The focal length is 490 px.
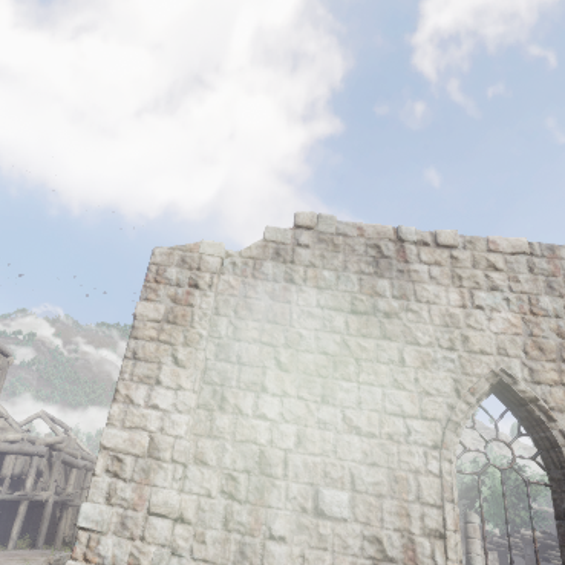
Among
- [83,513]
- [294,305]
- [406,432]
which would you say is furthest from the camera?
[294,305]

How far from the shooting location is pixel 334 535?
23.9ft

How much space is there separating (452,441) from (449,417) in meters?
0.37

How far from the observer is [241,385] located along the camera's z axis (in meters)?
8.18

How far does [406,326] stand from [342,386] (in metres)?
1.62

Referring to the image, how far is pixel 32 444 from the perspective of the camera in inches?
1117

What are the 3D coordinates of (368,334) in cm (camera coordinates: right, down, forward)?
(147, 91, 877)

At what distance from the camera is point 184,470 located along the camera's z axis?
24.5 ft

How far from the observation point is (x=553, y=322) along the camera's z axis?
9043mm

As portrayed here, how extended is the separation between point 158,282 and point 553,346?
6.91 m

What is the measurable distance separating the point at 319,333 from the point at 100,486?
13.9 feet

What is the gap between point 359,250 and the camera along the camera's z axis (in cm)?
963

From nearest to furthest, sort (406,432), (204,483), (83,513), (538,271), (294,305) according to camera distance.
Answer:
1. (83,513)
2. (204,483)
3. (406,432)
4. (294,305)
5. (538,271)

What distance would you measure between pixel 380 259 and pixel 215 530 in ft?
18.0

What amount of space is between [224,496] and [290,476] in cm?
103

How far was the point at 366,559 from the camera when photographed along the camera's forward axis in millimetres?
7192

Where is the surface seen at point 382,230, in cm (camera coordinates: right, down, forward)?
(193, -103, 983)

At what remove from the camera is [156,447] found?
7.36 meters

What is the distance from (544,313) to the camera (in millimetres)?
9123

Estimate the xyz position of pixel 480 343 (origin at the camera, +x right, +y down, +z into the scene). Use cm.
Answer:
(337, 105, 882)

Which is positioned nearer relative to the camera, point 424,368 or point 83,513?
point 83,513

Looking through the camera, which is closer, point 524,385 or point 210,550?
point 210,550

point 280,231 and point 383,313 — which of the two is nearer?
point 383,313
